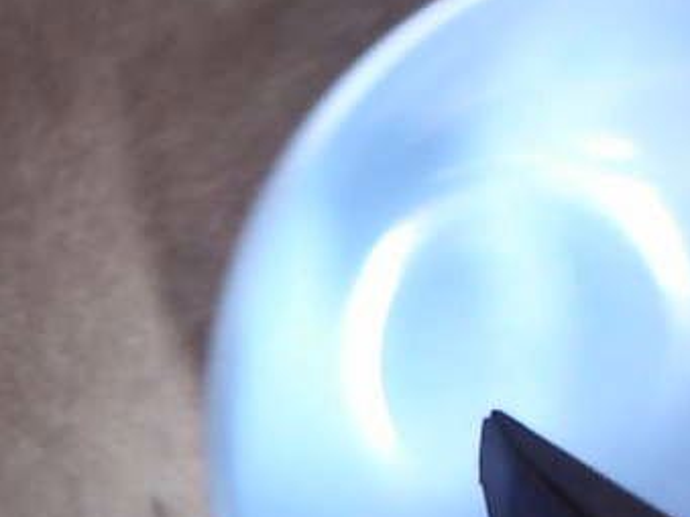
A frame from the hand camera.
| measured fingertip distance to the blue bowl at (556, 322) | 0.081 m |
